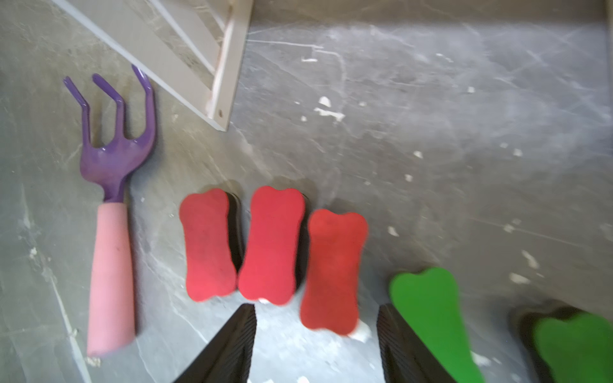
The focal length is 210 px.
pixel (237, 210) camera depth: 17.0 cm
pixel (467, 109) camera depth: 15.8 cm
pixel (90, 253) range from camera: 18.6 cm
